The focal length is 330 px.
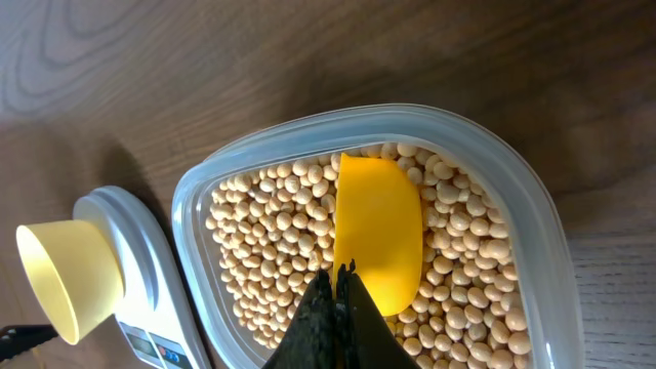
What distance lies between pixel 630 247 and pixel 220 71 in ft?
0.769

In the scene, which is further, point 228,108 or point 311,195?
point 228,108

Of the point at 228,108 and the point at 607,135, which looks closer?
the point at 607,135

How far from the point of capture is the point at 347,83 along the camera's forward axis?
0.174 m

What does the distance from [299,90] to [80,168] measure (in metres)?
0.357

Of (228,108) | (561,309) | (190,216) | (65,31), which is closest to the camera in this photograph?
(561,309)

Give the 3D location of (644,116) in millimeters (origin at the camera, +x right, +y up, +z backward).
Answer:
(111, 23, -115)

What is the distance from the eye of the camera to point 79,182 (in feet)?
1.374

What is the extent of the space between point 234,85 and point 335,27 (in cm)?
8.5

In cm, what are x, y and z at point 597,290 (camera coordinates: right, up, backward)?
(11.2, -4.4, -13.5)

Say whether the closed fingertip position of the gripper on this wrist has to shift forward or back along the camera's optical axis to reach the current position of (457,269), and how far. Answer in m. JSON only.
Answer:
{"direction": "forward", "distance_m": 0.018}

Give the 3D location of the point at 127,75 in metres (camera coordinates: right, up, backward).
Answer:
(-0.175, 0.095, -0.292)

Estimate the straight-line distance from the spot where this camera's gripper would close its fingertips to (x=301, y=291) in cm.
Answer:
5.8

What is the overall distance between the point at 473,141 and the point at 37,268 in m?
0.433

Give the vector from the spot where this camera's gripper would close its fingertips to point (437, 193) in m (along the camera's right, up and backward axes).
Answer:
(0.037, 0.031, -0.015)

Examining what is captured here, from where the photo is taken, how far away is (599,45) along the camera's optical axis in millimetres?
116

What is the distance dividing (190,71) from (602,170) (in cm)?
24.8

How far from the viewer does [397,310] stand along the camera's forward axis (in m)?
0.117

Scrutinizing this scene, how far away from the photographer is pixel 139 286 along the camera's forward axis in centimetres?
30.6

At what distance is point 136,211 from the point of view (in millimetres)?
311

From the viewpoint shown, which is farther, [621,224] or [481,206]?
[621,224]

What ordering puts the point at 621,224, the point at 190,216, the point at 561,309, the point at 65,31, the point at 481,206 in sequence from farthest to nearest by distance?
the point at 65,31 > the point at 190,216 > the point at 621,224 > the point at 481,206 > the point at 561,309

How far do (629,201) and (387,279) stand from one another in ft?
0.317

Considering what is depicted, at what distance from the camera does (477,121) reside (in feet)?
0.474

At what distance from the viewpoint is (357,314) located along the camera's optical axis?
2.74 inches

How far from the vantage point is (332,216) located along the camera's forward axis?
0.444ft

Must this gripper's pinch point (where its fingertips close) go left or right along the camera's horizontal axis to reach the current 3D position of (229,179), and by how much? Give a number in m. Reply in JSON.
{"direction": "left", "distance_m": 0.044}
